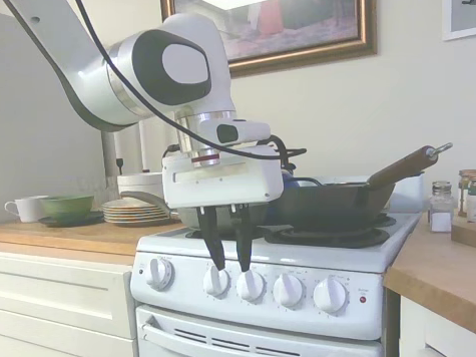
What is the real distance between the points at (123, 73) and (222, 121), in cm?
13.7
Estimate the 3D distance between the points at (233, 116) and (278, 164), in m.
0.092
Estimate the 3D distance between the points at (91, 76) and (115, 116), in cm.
5.2
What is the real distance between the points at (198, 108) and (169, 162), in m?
0.115
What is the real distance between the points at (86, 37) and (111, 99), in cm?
10.2
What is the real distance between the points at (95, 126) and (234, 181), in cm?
19.6
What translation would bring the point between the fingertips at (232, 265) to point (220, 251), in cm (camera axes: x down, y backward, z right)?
-1.9, -1.3, -1.9
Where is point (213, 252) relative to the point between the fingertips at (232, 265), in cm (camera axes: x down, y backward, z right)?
-1.9, -0.1, -2.8
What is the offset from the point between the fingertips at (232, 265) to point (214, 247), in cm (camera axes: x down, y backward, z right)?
-2.6, -0.3, -2.7
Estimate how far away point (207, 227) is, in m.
0.588
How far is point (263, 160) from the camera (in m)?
0.502
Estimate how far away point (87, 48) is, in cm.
50.2
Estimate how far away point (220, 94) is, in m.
0.531
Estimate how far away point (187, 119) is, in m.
0.525
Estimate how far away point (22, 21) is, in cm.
45.3
